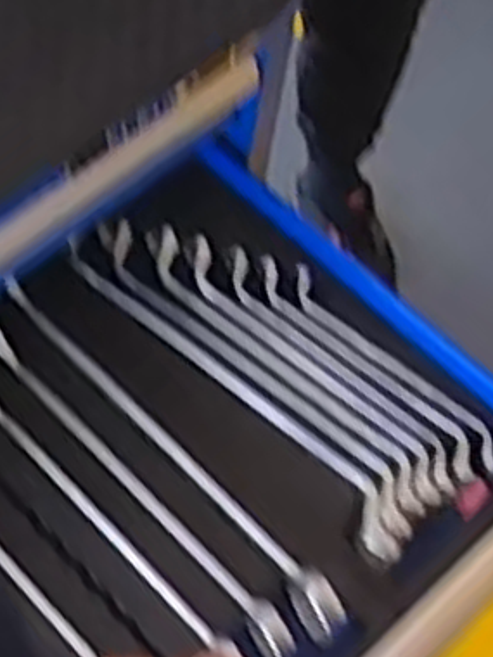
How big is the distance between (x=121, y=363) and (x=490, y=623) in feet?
3.34

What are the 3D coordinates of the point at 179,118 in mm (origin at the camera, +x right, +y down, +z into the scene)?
(-41, -126, 691)

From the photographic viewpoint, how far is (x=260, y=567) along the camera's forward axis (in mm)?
673

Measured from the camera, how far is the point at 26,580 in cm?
65.7

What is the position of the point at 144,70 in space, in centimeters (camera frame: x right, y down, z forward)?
(-6.0, -15.2, 67.7)

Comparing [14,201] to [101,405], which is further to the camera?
[101,405]

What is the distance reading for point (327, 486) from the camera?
2.334 ft

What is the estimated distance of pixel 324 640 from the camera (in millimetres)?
665

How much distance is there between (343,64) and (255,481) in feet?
3.10

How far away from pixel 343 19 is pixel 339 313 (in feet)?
2.59

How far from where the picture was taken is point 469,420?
2.448 feet

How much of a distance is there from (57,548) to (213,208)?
267mm

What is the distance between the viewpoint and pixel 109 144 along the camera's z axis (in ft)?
2.19

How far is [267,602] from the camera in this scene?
660 mm

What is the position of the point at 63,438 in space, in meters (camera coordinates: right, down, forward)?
(-0.113, 0.068, 0.705)

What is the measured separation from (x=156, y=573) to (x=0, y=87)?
0.29m

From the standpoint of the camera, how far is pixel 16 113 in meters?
0.64

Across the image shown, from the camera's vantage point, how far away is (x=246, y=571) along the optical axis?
2.200 feet

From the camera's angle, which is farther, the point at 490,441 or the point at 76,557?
the point at 490,441

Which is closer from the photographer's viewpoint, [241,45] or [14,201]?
[14,201]
